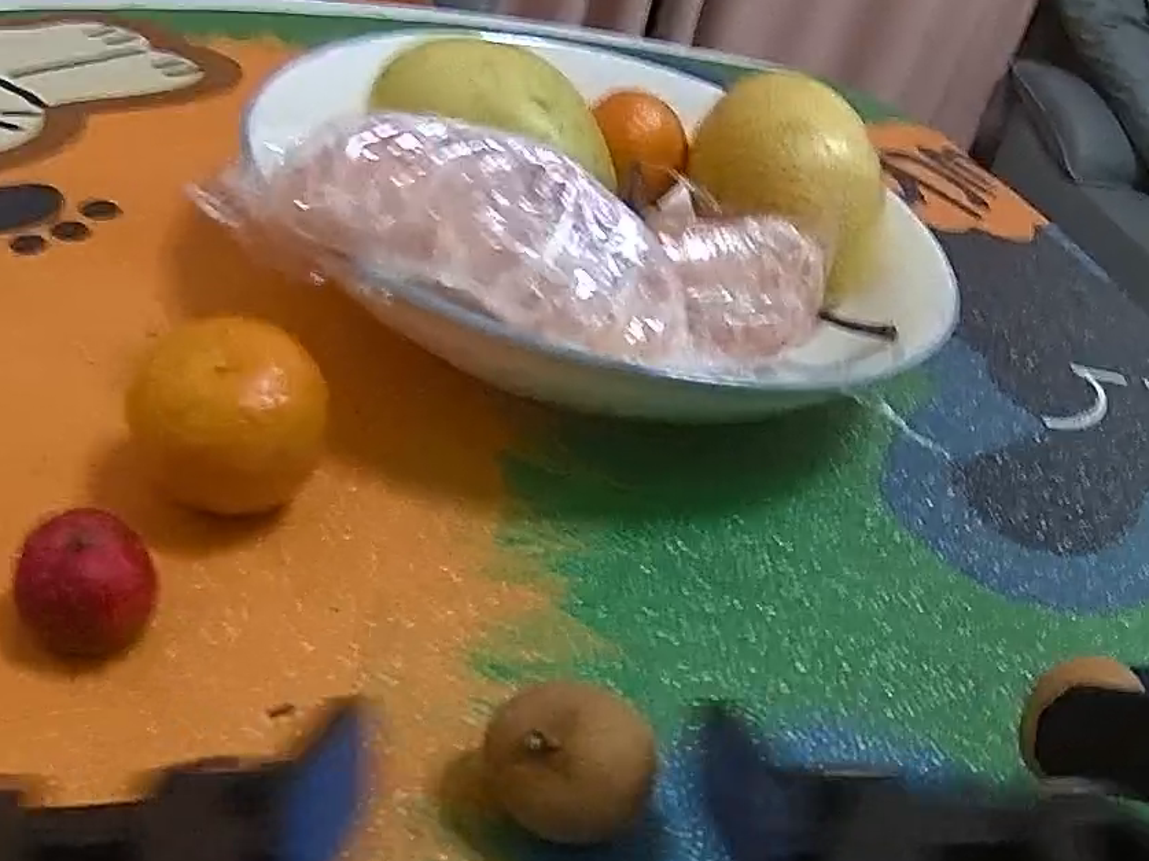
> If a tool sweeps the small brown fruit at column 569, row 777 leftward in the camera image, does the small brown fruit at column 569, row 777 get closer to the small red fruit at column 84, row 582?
Yes.
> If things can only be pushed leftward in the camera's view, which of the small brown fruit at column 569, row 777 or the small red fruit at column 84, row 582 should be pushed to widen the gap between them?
The small red fruit.
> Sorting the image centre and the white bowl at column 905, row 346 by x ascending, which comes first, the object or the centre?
The centre.
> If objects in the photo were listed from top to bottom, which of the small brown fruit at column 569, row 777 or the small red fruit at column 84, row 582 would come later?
The small brown fruit.
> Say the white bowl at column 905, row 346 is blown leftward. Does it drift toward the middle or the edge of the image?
The middle.
